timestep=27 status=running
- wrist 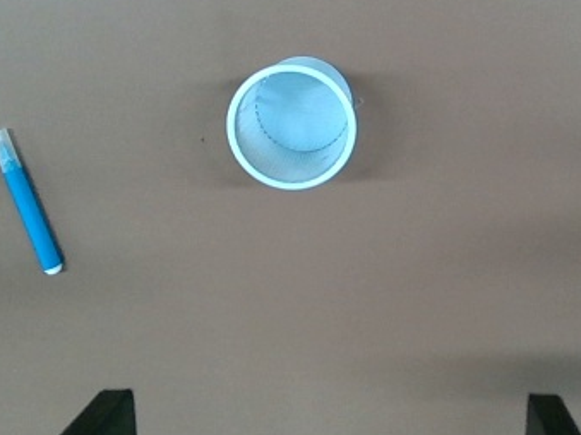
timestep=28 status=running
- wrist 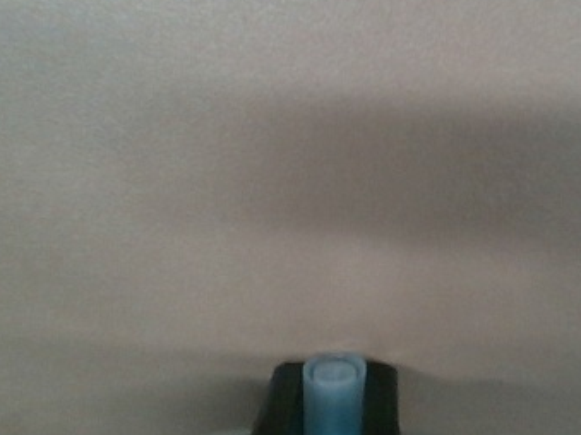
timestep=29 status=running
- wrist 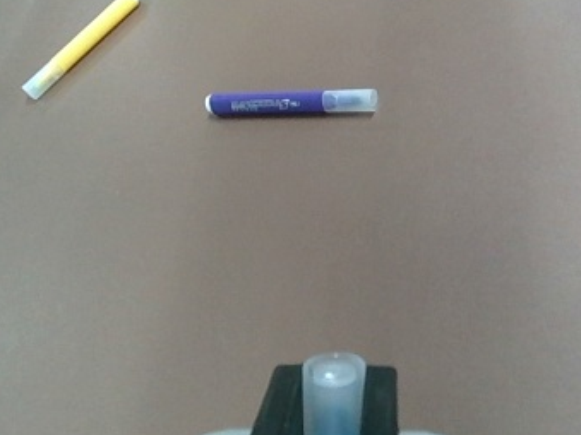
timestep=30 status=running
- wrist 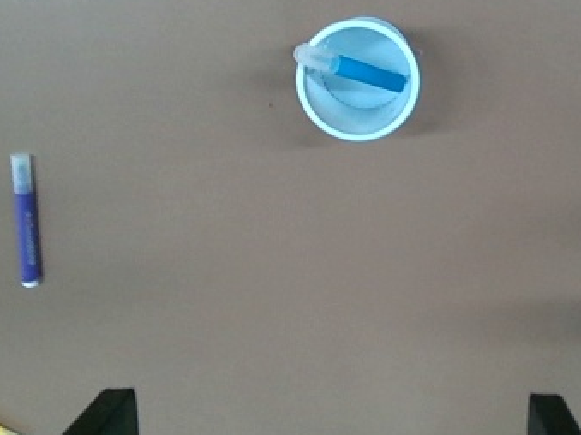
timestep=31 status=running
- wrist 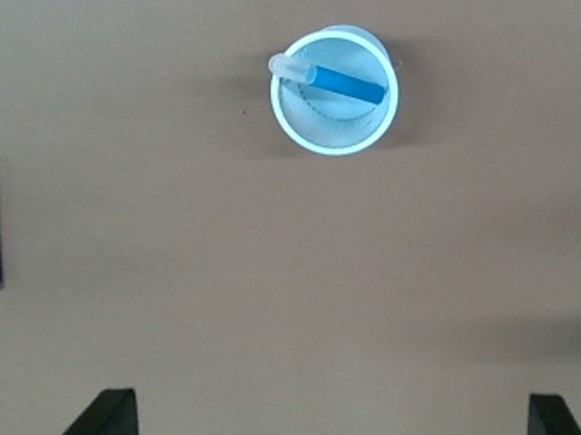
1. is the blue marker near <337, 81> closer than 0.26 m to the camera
Nope.
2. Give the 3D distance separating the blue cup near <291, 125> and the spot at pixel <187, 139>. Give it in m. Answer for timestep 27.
~0.091 m.
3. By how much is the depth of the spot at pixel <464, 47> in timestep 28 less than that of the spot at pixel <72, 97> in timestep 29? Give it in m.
0.446 m.
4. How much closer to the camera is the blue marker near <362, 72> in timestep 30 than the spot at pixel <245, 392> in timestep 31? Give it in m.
0.166 m.
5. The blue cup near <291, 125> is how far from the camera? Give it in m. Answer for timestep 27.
~0.559 m.
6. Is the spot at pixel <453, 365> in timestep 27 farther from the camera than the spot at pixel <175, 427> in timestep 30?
Nope.
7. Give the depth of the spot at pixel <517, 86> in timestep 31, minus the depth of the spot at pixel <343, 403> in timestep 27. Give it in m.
-0.107 m.
